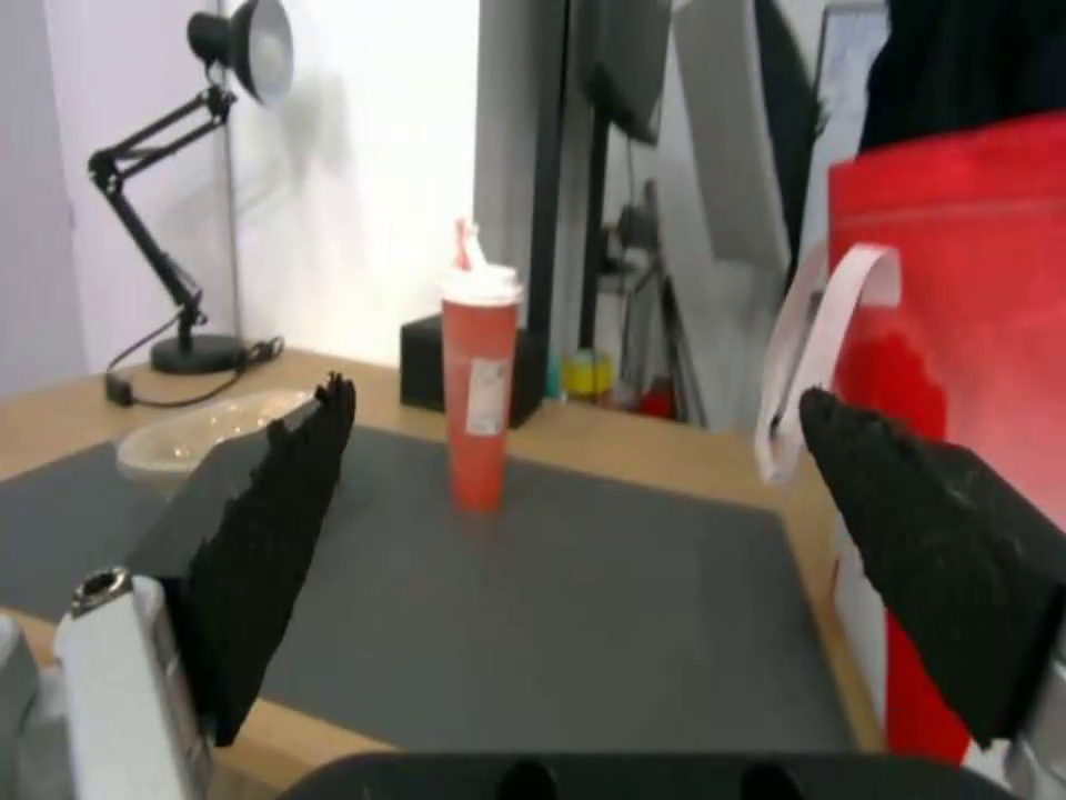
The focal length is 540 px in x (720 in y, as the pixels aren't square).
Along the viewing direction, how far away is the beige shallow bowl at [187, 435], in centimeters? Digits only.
53
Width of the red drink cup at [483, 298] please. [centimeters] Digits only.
6
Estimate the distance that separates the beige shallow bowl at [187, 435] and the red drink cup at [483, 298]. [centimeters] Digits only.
31
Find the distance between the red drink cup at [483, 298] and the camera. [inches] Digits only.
20
